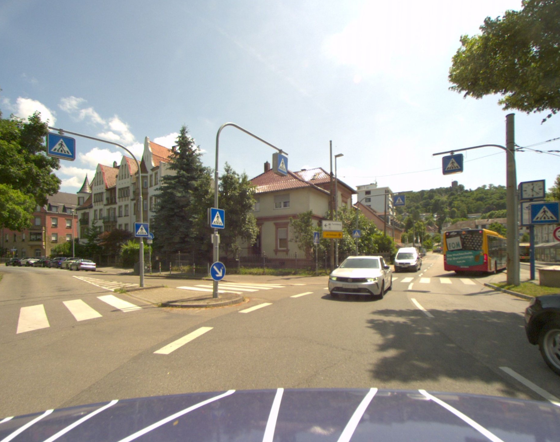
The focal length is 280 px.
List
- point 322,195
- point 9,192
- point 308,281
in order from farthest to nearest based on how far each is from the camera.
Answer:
1. point 322,195
2. point 9,192
3. point 308,281

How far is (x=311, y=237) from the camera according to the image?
785 inches

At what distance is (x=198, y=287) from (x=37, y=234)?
226 ft

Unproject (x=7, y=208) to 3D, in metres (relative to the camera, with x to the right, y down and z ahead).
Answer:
(-19.50, -0.87, 20.13)

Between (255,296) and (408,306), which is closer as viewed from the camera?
(408,306)

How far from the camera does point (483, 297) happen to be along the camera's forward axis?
989cm

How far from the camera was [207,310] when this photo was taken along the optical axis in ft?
24.2

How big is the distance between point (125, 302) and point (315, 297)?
676cm

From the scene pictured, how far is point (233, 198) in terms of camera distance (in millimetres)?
22579

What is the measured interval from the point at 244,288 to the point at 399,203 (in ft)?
45.0

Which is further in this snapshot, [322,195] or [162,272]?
[322,195]

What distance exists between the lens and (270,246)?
26.1 m

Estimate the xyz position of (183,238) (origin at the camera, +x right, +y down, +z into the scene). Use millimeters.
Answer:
(-9452, 1788, 27424)

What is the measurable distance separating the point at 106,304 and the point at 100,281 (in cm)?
1050

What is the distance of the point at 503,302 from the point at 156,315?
35.7 ft

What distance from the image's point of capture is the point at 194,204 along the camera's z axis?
2630 centimetres

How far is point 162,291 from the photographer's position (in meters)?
11.9

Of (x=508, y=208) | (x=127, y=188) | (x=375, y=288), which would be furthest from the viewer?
(x=127, y=188)

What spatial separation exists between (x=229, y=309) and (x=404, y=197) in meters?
17.2

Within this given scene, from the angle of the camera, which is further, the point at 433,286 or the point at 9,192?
the point at 9,192

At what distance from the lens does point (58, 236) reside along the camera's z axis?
64.3 meters

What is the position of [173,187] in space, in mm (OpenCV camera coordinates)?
(-10136, -3126, 27127)

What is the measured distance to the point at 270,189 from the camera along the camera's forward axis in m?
27.0
